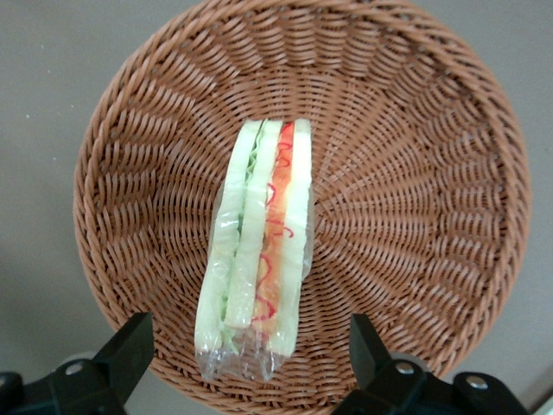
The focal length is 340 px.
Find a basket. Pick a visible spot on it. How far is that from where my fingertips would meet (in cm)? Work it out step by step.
Where the fingertips would meet: pixel (254, 319), depth ≈ 16.3 cm
Basket: pixel (421, 181), depth ≈ 25.3 cm
Ahead = object depth - fingertip depth = 25.3 - 16.3 = 9.0 cm
Right of the fingertips ≈ 12.0 cm
Down from the fingertips ≈ -7.6 cm
Total distance = sqrt(ahead^2 + right^2 + down^2) = sqrt(9.0^2 + 12.0^2 + (-7.6)^2) = 16.8 cm
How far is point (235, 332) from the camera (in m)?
0.15
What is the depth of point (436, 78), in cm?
20.9
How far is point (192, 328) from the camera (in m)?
0.26
